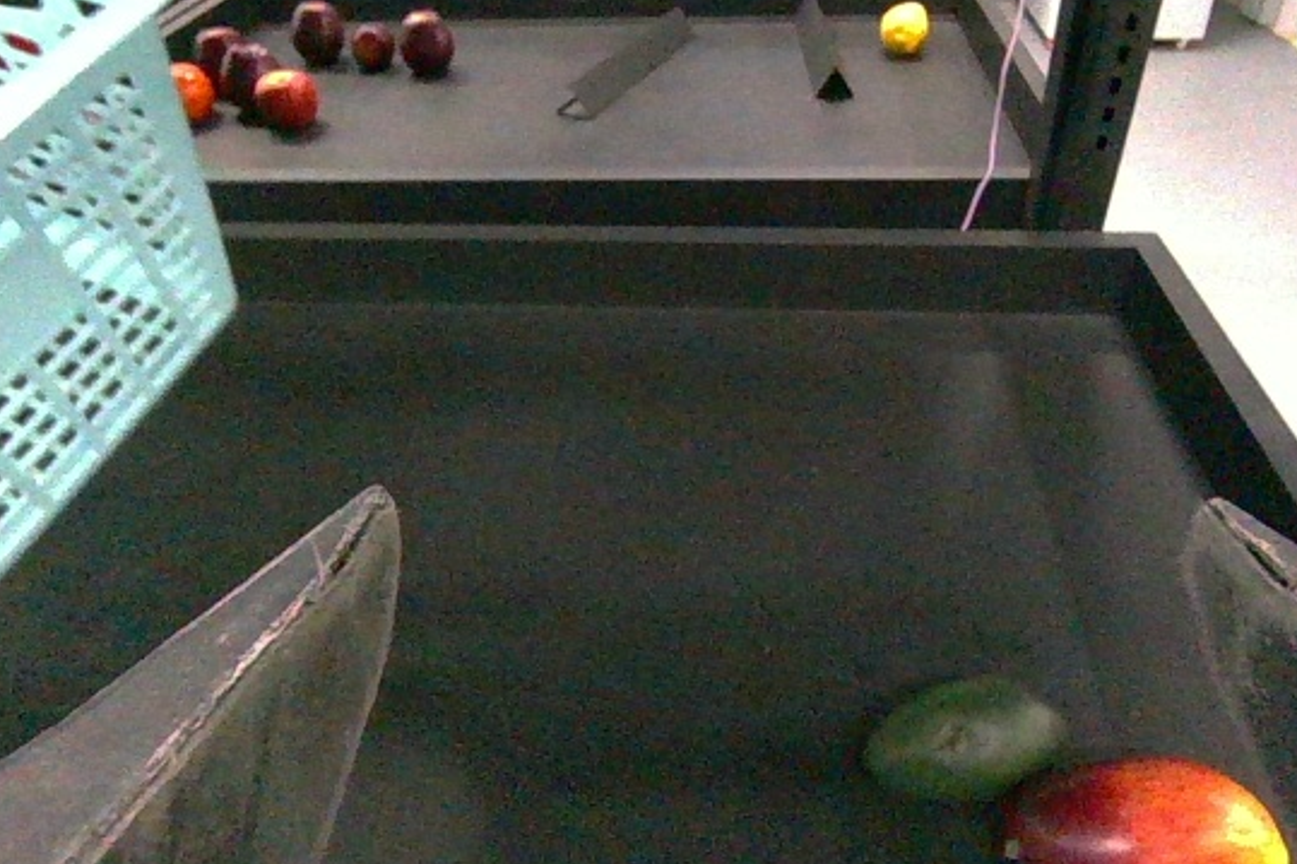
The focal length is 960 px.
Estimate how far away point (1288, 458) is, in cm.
59.8
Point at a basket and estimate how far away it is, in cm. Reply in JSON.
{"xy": [61, 280], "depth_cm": 34.1}
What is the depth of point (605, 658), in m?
0.560
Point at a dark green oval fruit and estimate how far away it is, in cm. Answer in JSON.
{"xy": [968, 735], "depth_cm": 46.7}
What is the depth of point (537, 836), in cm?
47.4
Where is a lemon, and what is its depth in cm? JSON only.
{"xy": [905, 30], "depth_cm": 138.0}
